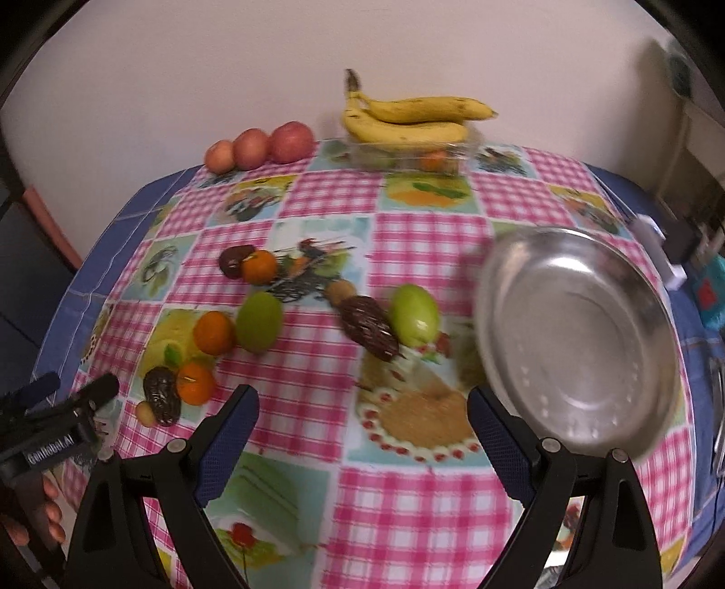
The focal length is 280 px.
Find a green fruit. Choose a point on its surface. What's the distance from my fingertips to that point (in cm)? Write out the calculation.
Where the fingertips would meet: pixel (363, 387), depth ≈ 12.9 cm
Green fruit: pixel (260, 313), depth ≈ 20.6 cm
Ahead = object depth − fingertip depth = 20.6 − 12.9 = 7.7 cm
Right of the fingertips ≈ -7.9 cm
Down from the fingertips ≈ -3.5 cm
Distance = √(ahead² + right² + down²) = √(7.7² + (-7.9)² + (-3.5)²) = 11.6 cm
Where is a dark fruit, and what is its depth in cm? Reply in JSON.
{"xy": [159, 381], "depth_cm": 18.9}
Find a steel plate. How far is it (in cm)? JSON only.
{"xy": [577, 346], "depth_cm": 18.8}
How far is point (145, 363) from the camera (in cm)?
23.1
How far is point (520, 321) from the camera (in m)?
0.206
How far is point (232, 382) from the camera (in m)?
0.212
